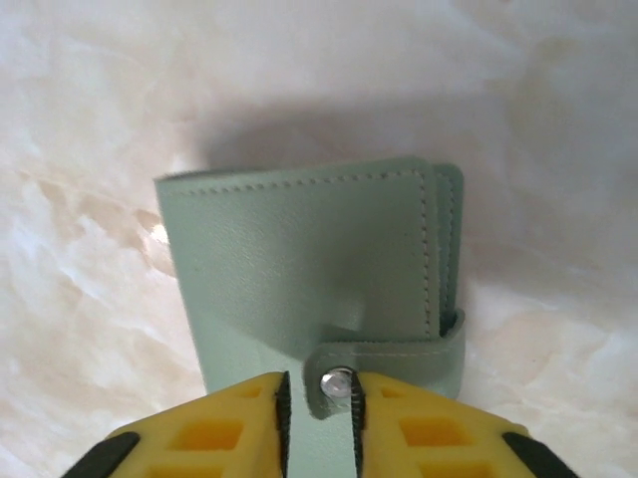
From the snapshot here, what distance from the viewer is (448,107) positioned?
9.7 cm

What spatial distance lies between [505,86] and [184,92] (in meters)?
0.084

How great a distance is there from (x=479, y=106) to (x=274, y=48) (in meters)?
0.054

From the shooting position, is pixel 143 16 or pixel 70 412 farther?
pixel 70 412

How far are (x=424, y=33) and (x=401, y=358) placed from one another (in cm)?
7.8

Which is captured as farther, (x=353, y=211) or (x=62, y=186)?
(x=62, y=186)

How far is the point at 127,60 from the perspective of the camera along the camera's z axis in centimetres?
11.0

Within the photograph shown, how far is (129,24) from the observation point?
106mm

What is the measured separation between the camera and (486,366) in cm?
12.1

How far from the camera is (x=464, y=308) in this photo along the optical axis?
0.116 meters

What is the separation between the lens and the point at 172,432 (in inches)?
2.52

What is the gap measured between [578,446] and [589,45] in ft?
0.387

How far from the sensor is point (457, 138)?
100 mm

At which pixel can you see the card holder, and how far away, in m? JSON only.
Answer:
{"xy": [299, 259], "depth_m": 0.093}

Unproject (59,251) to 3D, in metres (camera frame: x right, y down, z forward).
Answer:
(-0.094, 0.003, 0.140)

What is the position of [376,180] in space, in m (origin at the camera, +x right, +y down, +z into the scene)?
(0.012, -0.013, 0.083)

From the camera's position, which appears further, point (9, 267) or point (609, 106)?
point (9, 267)

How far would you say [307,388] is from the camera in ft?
0.319
